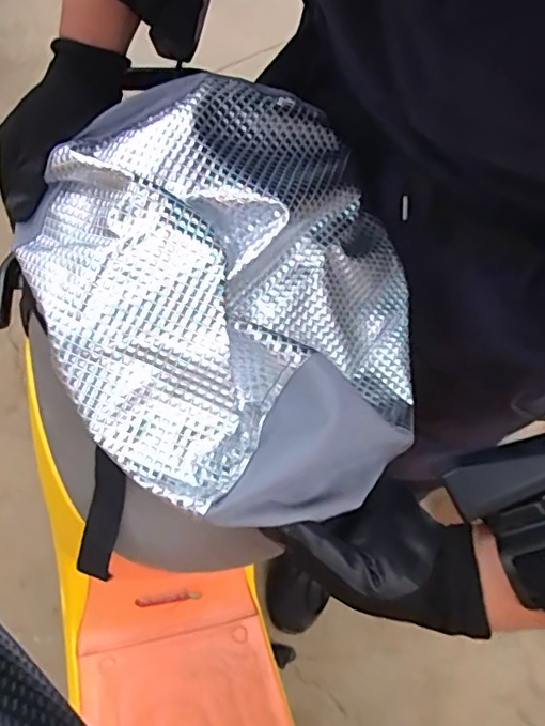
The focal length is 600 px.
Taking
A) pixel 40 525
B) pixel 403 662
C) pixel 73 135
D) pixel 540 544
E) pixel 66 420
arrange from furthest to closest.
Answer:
pixel 40 525, pixel 403 662, pixel 66 420, pixel 73 135, pixel 540 544

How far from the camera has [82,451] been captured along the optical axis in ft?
1.410

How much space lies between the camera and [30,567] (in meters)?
1.077

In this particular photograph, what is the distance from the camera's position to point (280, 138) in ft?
1.397

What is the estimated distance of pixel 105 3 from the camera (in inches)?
15.26

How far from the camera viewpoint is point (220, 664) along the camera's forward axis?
770mm

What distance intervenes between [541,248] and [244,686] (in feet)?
2.048

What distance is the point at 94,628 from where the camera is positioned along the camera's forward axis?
0.722 m

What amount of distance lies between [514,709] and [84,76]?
1123 millimetres

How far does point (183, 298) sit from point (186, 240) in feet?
0.120

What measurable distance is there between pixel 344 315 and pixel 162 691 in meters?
0.522

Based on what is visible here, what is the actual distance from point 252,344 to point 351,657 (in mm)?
841

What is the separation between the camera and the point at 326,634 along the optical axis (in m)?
1.069

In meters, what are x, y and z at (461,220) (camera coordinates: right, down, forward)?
(0.135, -0.105, 0.455)

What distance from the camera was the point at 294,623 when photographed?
1.084 metres

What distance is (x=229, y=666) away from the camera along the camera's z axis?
77.3cm

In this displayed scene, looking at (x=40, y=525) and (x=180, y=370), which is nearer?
(x=180, y=370)

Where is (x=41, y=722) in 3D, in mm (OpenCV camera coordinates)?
(-52, 79, 133)

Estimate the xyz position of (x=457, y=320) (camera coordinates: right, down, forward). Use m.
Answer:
(0.148, -0.036, 0.512)

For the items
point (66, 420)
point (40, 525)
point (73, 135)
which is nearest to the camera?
point (73, 135)

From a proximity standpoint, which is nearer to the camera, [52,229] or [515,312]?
[52,229]

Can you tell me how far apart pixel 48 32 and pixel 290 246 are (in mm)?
2085

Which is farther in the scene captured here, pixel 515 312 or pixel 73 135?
pixel 515 312
